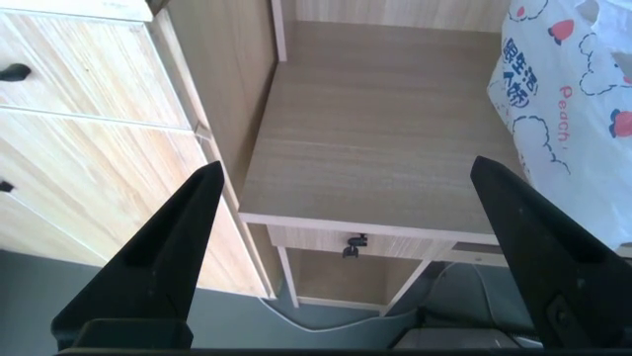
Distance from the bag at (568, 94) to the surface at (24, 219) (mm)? approx. 1069 mm
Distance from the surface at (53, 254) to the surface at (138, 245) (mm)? approx. 1304 mm
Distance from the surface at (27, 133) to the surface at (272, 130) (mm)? approx. 323 mm
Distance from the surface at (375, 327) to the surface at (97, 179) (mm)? approx. 869 mm
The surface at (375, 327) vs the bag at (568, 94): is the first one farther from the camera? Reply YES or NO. YES
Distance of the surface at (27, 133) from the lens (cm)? approx. 42.2 cm
